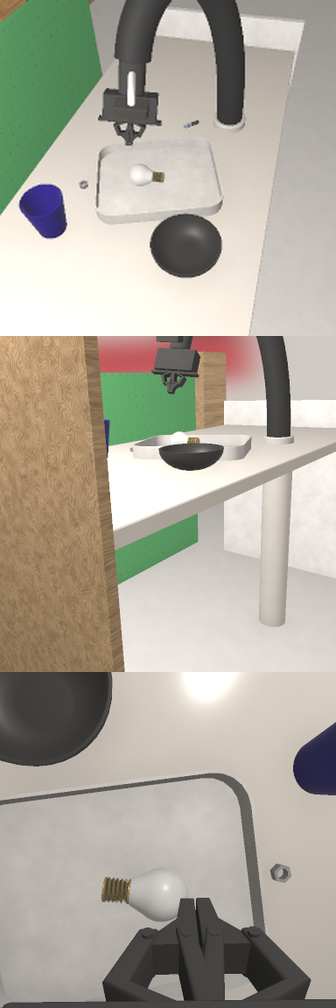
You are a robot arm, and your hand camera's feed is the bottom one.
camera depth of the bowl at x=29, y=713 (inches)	10.0
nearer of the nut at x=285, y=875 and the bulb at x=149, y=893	bulb
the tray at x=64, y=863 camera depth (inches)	10.6
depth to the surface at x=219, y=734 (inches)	10.9
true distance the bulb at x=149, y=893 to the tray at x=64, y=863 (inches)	4.1
